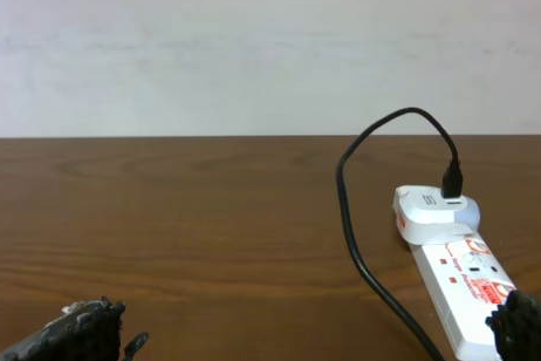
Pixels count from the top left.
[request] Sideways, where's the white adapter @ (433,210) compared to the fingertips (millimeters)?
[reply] right 117 millimeters
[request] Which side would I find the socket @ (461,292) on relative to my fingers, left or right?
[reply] right
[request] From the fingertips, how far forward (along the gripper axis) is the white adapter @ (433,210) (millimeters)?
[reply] 229 millimeters
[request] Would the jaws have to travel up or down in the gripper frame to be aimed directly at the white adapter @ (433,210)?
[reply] down
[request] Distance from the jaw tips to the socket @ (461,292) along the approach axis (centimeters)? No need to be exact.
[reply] 17 centimeters
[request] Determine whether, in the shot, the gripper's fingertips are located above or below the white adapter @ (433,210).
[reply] below
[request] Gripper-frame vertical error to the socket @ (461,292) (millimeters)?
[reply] down 121 millimeters
